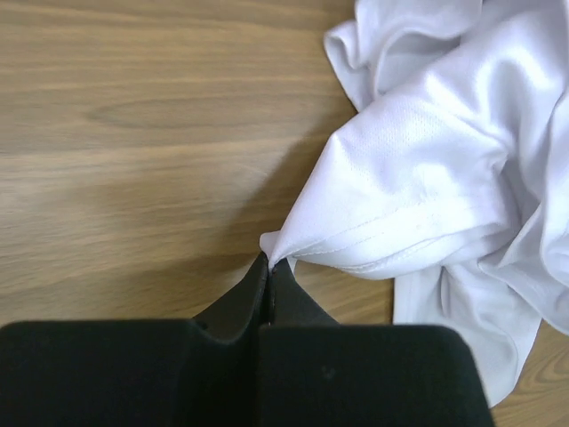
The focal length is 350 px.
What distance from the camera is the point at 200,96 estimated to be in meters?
0.162

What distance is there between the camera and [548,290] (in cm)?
17.7

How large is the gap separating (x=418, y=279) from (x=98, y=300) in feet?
0.550

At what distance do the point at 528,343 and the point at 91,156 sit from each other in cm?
26.7

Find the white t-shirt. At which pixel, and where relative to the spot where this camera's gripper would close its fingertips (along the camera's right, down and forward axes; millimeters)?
[427, 197], offset (72, -28, 13)

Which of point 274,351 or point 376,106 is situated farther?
point 376,106

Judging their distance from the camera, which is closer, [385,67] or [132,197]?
[132,197]

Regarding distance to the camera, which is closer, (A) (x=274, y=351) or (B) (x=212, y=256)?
(A) (x=274, y=351)

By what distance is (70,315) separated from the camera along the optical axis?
0.147m

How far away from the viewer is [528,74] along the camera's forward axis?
139 millimetres

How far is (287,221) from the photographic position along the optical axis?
0.487ft

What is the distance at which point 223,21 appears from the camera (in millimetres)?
164

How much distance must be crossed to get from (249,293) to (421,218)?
0.099m

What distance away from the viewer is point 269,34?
172mm

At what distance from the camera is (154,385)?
1.19 inches

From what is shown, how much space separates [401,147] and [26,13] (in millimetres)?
162

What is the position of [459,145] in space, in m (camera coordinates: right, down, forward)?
(0.076, -0.032, 0.153)

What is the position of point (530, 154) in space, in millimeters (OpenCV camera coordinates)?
(106, -28, 150)
